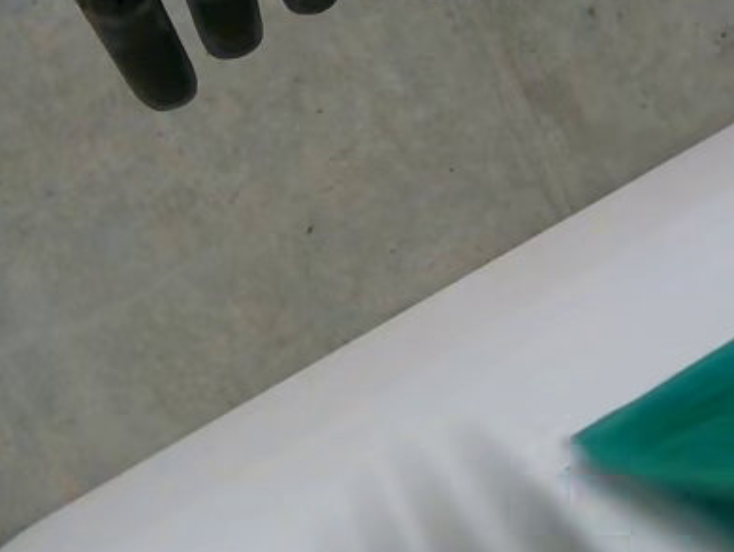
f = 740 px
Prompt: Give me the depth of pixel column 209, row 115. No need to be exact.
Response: 603 mm.

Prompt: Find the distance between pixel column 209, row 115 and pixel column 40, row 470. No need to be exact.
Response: 314 mm.

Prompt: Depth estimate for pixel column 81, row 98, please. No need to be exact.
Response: 589 mm.

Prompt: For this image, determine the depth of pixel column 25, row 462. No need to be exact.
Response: 620 mm.

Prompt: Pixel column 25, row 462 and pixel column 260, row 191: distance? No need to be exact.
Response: 285 mm.

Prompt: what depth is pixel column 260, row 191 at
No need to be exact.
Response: 617 mm.

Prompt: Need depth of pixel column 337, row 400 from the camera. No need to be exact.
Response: 544 mm.

